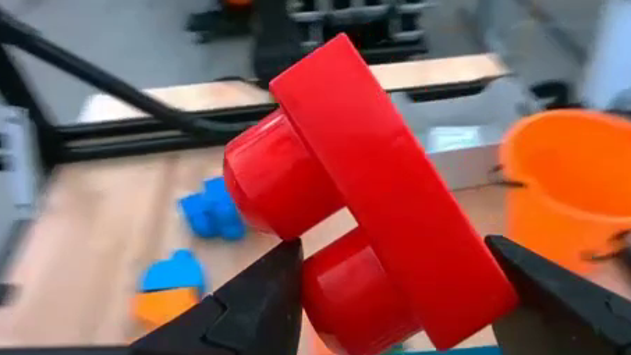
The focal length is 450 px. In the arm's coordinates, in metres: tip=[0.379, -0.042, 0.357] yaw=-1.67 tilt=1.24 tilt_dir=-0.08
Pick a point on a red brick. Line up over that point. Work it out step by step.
Red brick: pixel (368, 238)
Going straight down, the gripper lands at: (391, 254)
Offset right in the picture ≈ -0.006 m
Offset up in the picture ≈ -0.013 m (as if seen from straight overhead; perspective puts the point's pixel above the landing spot)
Picture right, in the arm's axes = (cos(yaw), sin(yaw)) = (cos(-1.67), sin(-1.67)) = (-0.099, -0.995)
Picture up, in the arm's axes = (-sin(yaw), cos(yaw)) = (0.995, -0.099)
Move = offset right * picture right + offset up * picture up = -0.006 * (-0.099, -0.995) + (-0.013) * (0.995, -0.099) = (-0.012, 0.007) m
New position = tip + move = (0.379, -0.042) + (-0.012, 0.007) = (0.367, -0.035) m
Length of the move = sqrt((-0.012)^2 + 0.007^2) = 0.014 m
Already lined up (within 0.02 m)? 0.014 < 0.02, so yes
